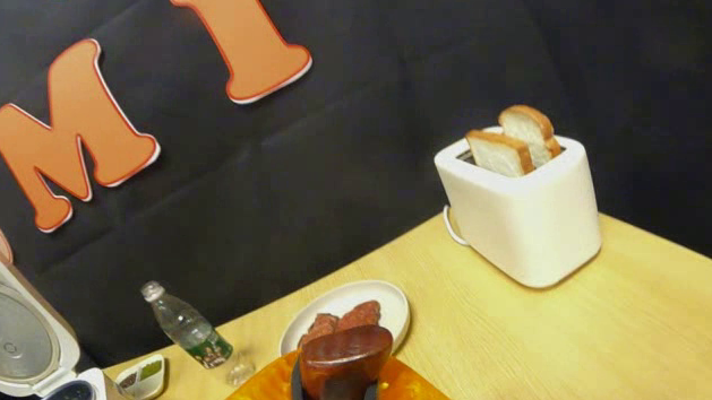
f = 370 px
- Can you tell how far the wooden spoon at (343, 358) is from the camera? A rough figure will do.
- The distance from the camera to the wooden spoon at (343, 358) is 10 cm.
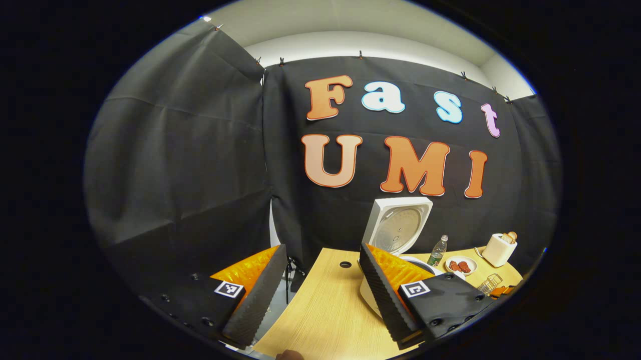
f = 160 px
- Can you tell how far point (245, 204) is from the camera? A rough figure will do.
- The distance from the camera to point (245, 204) is 69 cm.
